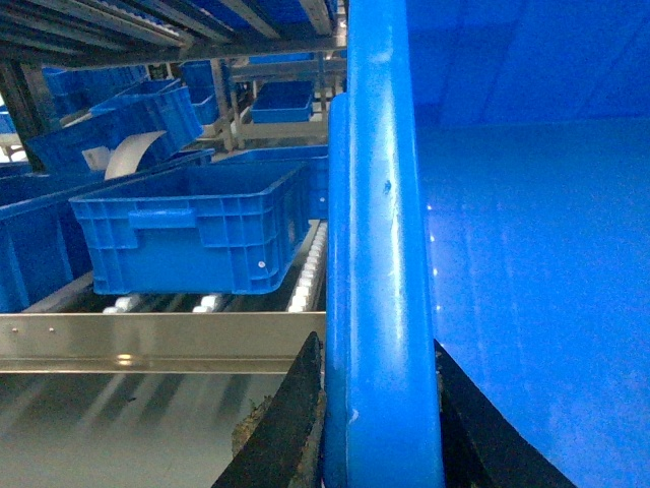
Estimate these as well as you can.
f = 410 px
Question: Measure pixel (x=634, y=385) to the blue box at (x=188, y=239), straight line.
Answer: 0.572m

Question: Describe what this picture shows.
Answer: A gripper with dark fingers is up against a large blue surface, with blue plastic bins on metal roller shelving behind it to the left.

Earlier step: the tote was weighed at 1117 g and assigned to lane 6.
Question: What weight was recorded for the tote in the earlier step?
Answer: 1117 g

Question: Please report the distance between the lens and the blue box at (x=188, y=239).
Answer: 0.631m

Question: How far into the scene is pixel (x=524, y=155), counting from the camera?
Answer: 0.268m

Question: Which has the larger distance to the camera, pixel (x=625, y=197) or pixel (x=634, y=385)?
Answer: Pixel (x=625, y=197)

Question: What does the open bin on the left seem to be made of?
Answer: Blue plastic

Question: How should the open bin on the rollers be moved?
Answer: Hold it by its rim or front handle and slide it steadily along the rollers, keeping it level.

